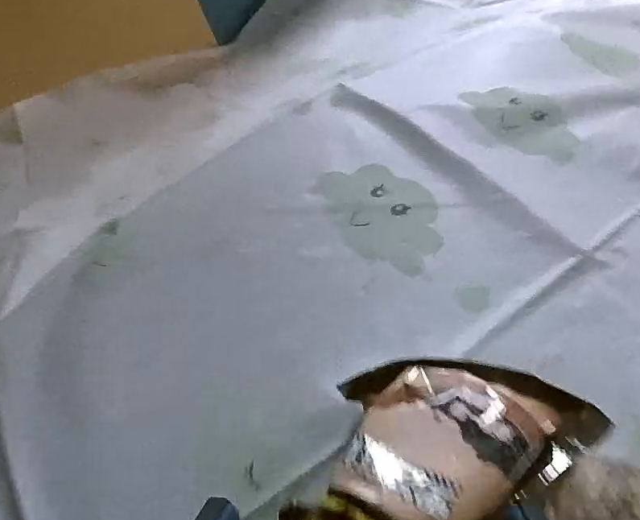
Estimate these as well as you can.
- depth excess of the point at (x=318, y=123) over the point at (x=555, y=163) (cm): 4.9
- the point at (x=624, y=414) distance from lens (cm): 13.8
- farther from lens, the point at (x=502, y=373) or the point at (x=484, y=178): point at (x=484, y=178)
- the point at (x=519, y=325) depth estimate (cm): 16.7
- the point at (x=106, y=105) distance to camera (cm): 62.7
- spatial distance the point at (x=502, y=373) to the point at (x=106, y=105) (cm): 65.8
